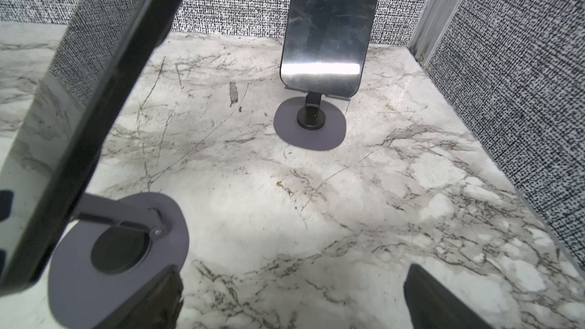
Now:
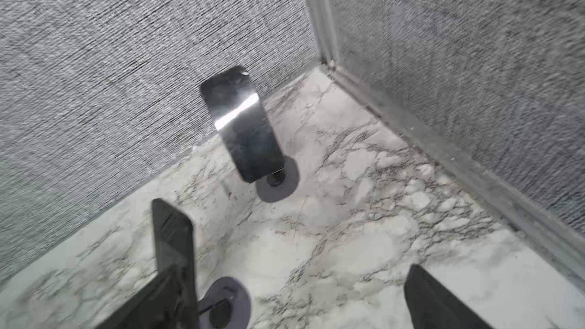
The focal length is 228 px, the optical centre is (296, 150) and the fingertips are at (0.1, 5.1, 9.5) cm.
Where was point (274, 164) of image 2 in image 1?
[336, 84]
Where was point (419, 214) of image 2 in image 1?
[524, 298]
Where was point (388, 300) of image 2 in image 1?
out of view
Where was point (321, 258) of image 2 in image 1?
[337, 265]
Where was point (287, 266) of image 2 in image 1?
[276, 243]
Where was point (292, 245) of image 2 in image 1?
[297, 217]
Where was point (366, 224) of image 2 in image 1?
[429, 259]
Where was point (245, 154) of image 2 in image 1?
[309, 37]
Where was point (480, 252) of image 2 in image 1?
out of view
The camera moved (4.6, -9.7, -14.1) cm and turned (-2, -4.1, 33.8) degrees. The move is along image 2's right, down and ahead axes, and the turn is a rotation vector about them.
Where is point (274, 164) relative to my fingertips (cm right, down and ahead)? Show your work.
In image 1: (336, 84)
Lens distortion: small
With the camera's turn undone = (336, 84) rotated by (2, 4.1, -33.8) degrees = (306, 59)
Disparity in y = 59 - 164 = -105 px
Pixels from centre = 59 - 150 = -91 px
Depth = (focal length * move down - pixels from centre * move ahead) / disparity = (228 * (-9.7) - (-91) * (-14.1)) / (-105) = (-2211.6 - 1283.1) / (-105) = -3494.7 / (-105) = 33.3 cm
Right of the camera = (x - centre x) * depth / focal length = (274 - 296) * 33.3 / 228 = -3.2 cm
Down from the camera = (y - centre y) * depth / focal length = (164 - 150) * 33.3 / 228 = 2.0 cm
Offset = (right, down, depth) - fingertips = (-3.2, 2.0, 33.3) - (0.1, 5.1, 9.5) = (-3.3, -3.1, 23.8) cm
Between the fingers? no
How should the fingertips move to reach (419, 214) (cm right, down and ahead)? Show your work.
In image 1: (524, 298)
Lens distortion: small
With the camera's turn undone = (524, 298) rotated by (2, 4.1, -33.8) degrees = (603, 133)
Disparity in x = 603 - 419 = 184 px
Pixels from centre = 603 - 296 = 307 px
Depth = (focal length * move right - pixels from centre * move ahead) / disparity = (228 * 4.6 - 307 * (-14.1)) / 184 = (1048.8 - (-4328.7)) / 184 = 5377.5 / 184 = 29.2 cm
Right of the camera ≈ 15.8 cm
Down from the camera ≈ 7.7 cm
Offset = (right, down, depth) - fingertips = (15.8, 7.7, 29.2) - (0.1, 5.1, 9.5) = (15.7, 2.6, 19.7) cm
Between the fingers? no
